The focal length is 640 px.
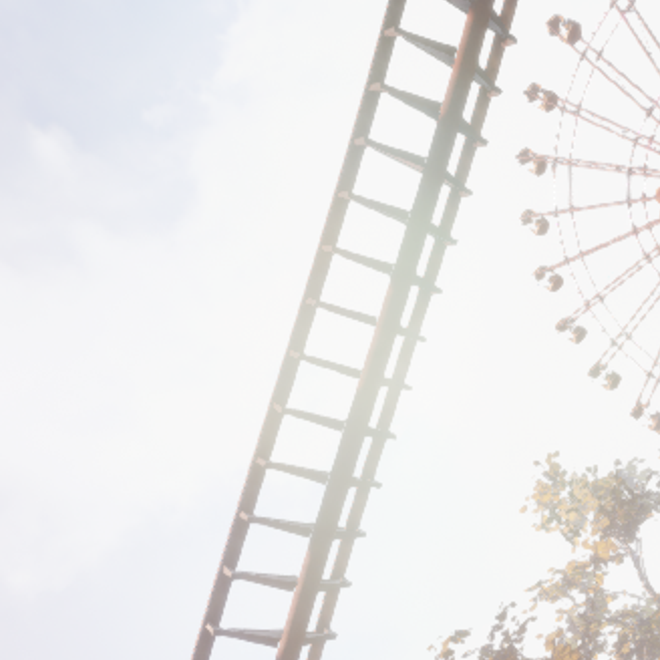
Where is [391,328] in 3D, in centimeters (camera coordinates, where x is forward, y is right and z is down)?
(1041, 107, 1)

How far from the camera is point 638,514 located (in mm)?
54610

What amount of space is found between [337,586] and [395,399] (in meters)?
3.45

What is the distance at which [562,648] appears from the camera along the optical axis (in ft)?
143

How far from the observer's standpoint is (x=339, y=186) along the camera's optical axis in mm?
10806

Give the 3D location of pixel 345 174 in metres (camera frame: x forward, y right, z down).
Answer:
(10.82, 0.36, -2.50)

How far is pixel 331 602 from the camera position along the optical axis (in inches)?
452

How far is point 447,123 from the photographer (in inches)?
408

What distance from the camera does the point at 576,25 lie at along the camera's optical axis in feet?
168

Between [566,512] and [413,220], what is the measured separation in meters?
65.0

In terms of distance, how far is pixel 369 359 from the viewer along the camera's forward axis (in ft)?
34.3

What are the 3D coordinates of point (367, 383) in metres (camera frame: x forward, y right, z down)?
(10.40, 0.68, 0.89)

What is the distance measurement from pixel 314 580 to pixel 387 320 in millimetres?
4324

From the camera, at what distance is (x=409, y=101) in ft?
34.8

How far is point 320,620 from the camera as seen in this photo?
11.4m
